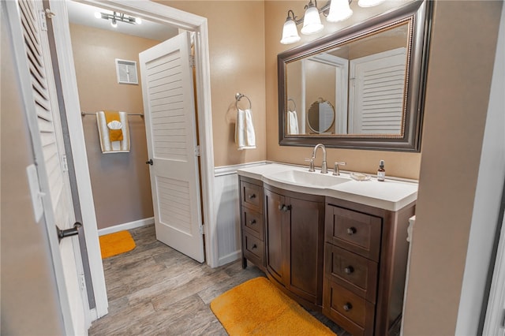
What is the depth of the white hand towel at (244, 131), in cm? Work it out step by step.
Edge pixels: (243, 109), (246, 149)
True size ~ 36.5 cm
Size in the image = sqrt((246 - 243)**2 + (149 - 109)**2) = 40 px
Focal length ~ 230 px
Depth = focal length * true size / size in the image = 230 * 36.5 / 40 = 209.9 cm
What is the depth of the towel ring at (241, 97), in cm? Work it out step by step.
Edge pixels: (235, 102), (251, 102)
True size ~ 15.2 cm
Size in the image = 251 - 235 = 16 px
Depth = focal length * true size / size in the image = 230 * 15.2 / 16 = 218.5 cm
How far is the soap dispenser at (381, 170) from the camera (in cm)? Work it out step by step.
Edge pixels: (381, 159), (381, 181)
True size ~ 14.0 cm
Size in the image = 181 - 159 = 22 px
Depth = focal length * true size / size in the image = 230 * 14.0 / 22 = 146.4 cm
